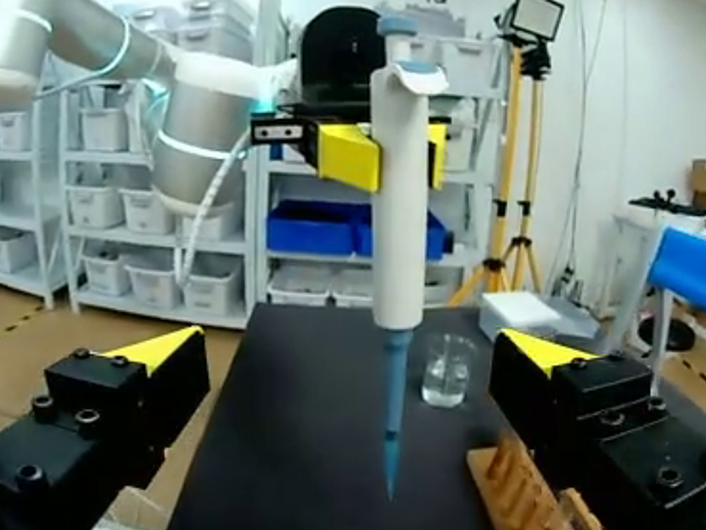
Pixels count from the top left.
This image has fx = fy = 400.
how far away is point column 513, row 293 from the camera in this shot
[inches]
approx. 29.0 in
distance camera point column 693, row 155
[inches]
approx. 95.0 in
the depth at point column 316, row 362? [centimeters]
approx. 62.1 cm
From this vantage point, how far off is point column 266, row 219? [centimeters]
approx. 188.9 cm
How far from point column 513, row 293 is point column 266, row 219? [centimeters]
approx. 138.6 cm
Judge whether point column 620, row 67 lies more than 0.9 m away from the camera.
yes
